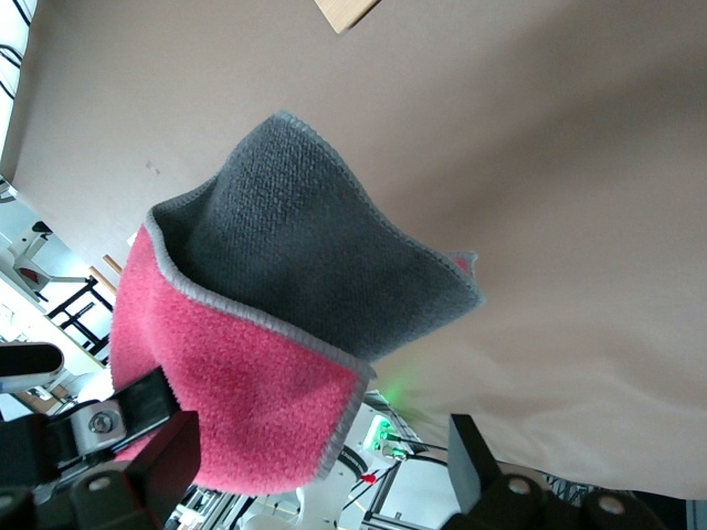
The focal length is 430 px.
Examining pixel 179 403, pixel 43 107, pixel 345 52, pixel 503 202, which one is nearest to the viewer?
pixel 179 403

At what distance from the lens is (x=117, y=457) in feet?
0.549

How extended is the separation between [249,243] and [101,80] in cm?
72.4

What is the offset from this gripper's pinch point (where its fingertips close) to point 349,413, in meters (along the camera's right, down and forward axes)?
(0.008, -0.002, 0.003)

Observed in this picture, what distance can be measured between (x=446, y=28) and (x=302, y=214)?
13.22 inches

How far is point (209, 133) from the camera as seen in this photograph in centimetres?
67.2

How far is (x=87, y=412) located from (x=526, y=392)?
69.8 cm

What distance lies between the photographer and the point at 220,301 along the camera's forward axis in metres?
0.170

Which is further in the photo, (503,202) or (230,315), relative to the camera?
(503,202)

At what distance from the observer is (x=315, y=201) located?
184 mm

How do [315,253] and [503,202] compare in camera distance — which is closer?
[315,253]

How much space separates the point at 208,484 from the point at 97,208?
1063 millimetres

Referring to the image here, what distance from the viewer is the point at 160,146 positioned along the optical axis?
2.467 feet

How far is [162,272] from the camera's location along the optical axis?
0.546 ft

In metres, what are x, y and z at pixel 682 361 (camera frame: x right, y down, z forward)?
(0.414, 0.121, 0.538)

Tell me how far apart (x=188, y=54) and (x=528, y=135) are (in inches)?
18.31

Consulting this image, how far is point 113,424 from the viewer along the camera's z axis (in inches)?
6.55

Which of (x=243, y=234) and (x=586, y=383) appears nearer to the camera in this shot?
(x=243, y=234)

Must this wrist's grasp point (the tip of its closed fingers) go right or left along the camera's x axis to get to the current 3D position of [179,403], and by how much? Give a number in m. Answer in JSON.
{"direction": "left", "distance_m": 0.057}

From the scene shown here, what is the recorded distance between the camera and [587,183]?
0.451 metres

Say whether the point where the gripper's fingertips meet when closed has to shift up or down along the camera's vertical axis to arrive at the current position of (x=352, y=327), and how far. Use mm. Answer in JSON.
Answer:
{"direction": "up", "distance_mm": 33}

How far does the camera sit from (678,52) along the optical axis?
0.349 m

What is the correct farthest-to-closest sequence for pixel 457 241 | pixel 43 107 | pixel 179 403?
1. pixel 43 107
2. pixel 457 241
3. pixel 179 403

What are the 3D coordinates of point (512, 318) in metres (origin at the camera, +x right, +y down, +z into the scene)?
(0.228, 0.076, 0.627)

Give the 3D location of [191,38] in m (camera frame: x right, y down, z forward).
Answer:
(-0.221, -0.306, 0.567)

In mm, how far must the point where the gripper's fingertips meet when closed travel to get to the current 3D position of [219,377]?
45

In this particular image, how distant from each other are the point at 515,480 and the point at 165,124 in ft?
2.493
